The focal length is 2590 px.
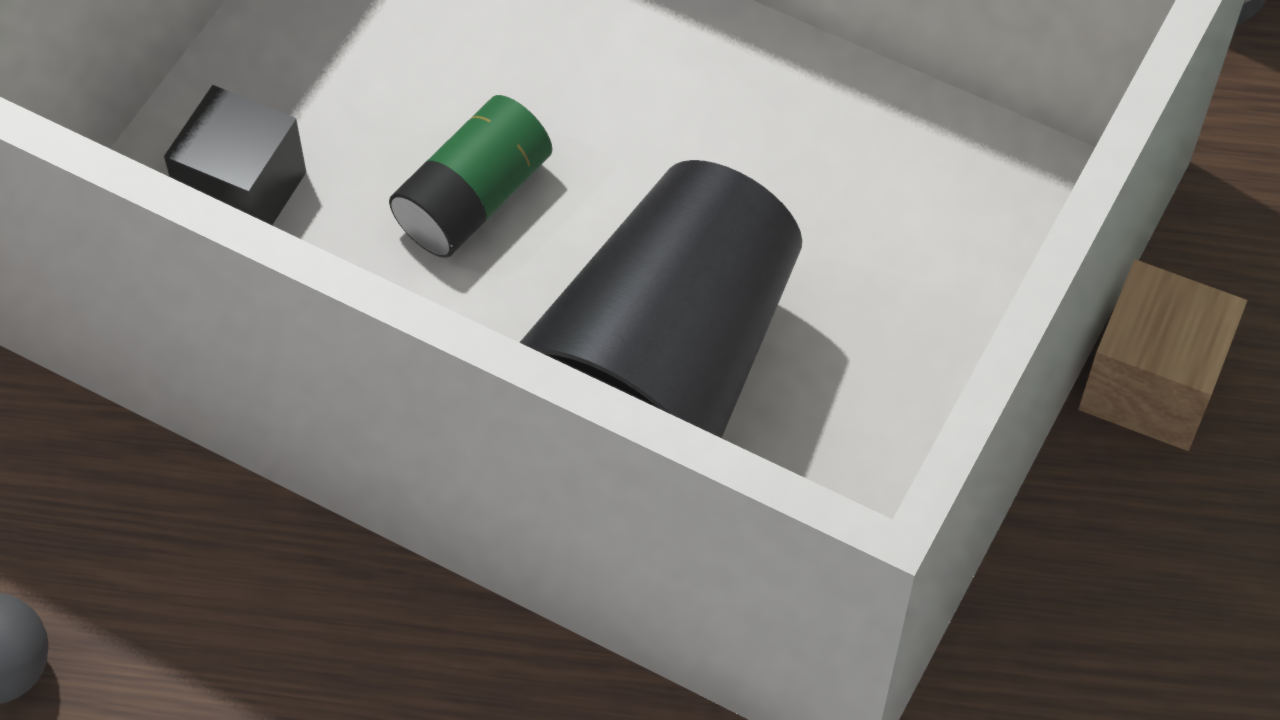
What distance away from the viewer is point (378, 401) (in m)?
0.867

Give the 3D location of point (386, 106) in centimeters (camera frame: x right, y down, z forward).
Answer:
(-10.3, -10.3, 105.9)

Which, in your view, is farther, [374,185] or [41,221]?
[374,185]

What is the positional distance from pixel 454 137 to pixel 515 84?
0.058 metres

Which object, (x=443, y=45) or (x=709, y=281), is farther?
(x=443, y=45)

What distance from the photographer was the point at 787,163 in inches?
41.19

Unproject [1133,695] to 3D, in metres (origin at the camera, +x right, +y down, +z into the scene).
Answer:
(0.178, 0.121, 0.936)

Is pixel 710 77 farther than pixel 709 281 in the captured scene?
Yes

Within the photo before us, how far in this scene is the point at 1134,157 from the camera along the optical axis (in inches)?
33.34

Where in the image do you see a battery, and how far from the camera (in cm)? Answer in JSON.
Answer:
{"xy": [471, 176], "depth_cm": 100.5}

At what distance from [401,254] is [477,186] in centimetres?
4.4

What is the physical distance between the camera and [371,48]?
1.074 m

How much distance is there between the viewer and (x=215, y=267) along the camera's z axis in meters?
0.845

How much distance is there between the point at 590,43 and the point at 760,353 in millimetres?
163

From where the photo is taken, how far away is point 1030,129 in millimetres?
1055

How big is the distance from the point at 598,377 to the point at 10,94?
242mm

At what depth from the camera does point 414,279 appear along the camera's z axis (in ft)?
3.340

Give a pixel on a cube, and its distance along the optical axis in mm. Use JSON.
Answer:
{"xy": [1161, 354], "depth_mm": 955}

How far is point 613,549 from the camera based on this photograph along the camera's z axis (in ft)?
2.848
